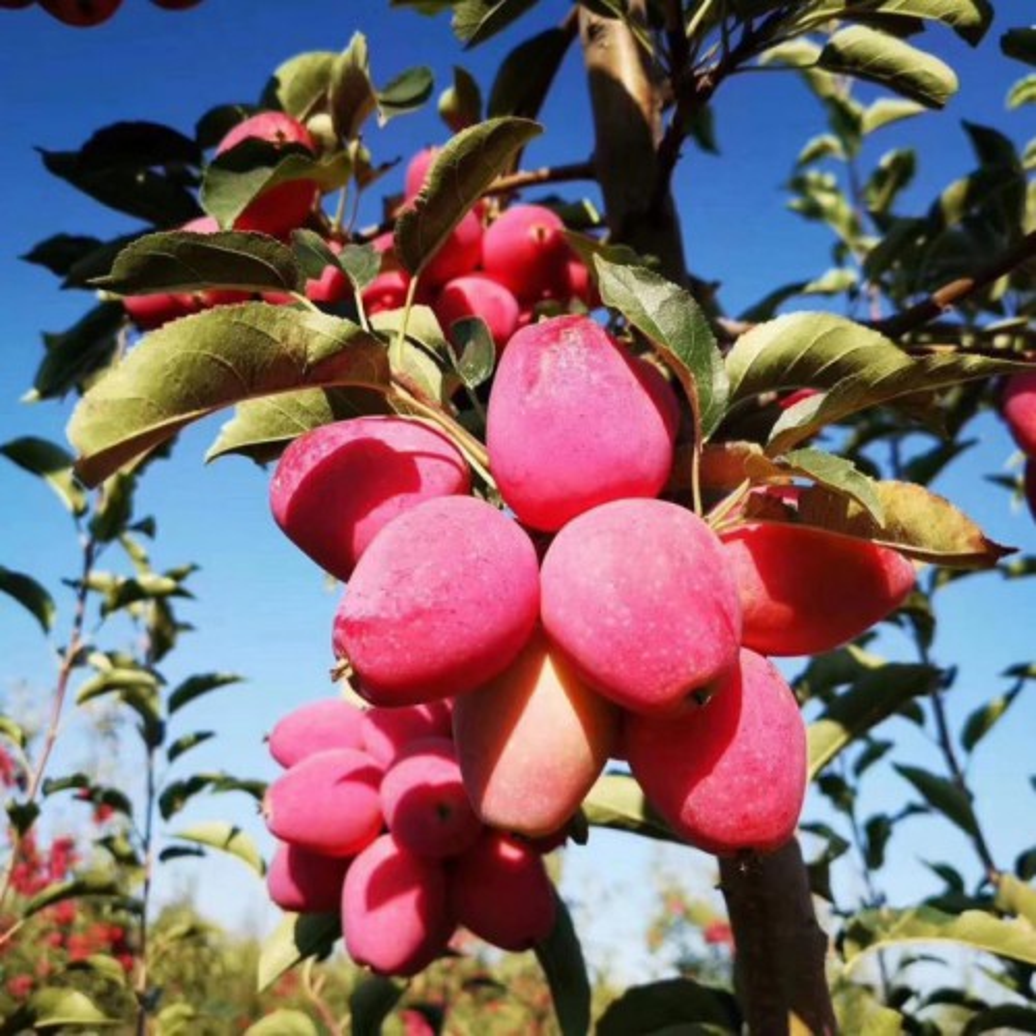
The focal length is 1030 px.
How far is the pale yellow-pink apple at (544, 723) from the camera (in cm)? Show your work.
Edges: (482, 821), (606, 702)
True size ≈ 3.5 cm
Apparent size = √((606 − 482)² + (821 − 702)²) = 172 px
Depth = focal length × true size / apparent size = 1030 × 3.5 / 172 = 21.0 cm
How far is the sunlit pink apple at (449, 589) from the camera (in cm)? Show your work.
Edges: (439, 498), (438, 699)
True size ≈ 3.8 cm
Apparent size = √((439 − 438)² + (699 − 498)²) = 201 px
Depth = focal length × true size / apparent size = 1030 × 3.8 / 201 = 19.5 cm
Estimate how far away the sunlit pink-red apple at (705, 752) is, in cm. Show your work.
Edges: (741, 649), (741, 850)
True size ≈ 4.0 cm
Apparent size = 850 − 649 = 201 px
Depth = focal length × true size / apparent size = 1030 × 4.0 / 201 = 20.5 cm
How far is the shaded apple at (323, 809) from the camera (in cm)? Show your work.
Edges: (263, 802), (380, 802)
True size ≈ 4.1 cm
Apparent size = 380 − 263 = 117 px
Depth = focal length × true size / apparent size = 1030 × 4.1 / 117 = 36.1 cm
